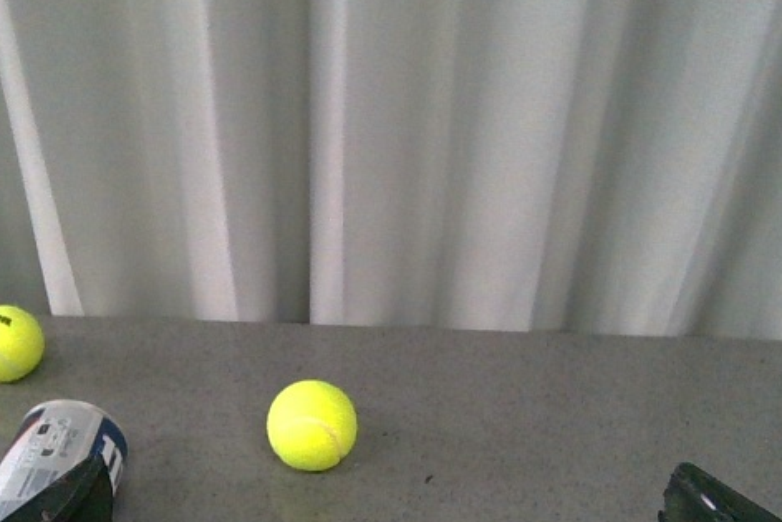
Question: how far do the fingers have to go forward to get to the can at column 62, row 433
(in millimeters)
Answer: 255 millimetres

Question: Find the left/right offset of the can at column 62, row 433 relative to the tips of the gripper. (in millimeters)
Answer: left 175 millimetres

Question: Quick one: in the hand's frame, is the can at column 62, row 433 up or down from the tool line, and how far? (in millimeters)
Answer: down 199 millimetres

